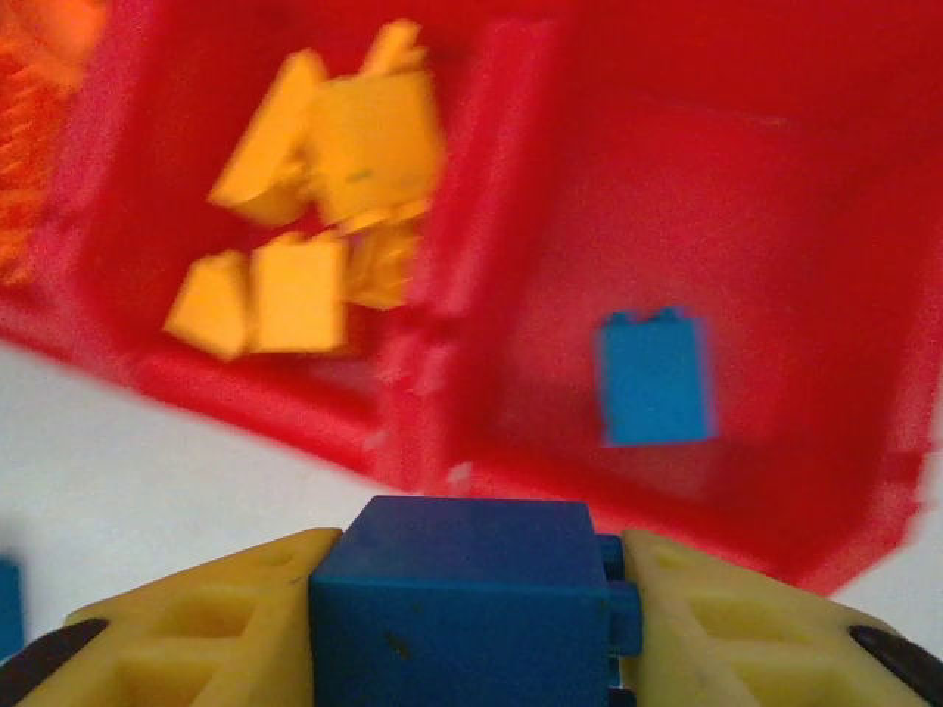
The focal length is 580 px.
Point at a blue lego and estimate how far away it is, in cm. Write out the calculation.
Pixel: (656, 382)
Opposite edges: (650, 320), (661, 443)
Size in the image = sqrt((661 - 650)^2 + (443 - 320)^2) = 123 px
Actual size ≈ 3.9 cm
Distance = focal length * actual size / size in the image = 580 * 3.9 / 123 = 18.4 cm
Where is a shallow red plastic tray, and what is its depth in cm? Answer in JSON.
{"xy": [728, 161], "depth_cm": 21.2}
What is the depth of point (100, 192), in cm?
17.4
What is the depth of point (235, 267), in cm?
21.3
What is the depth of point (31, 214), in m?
0.206
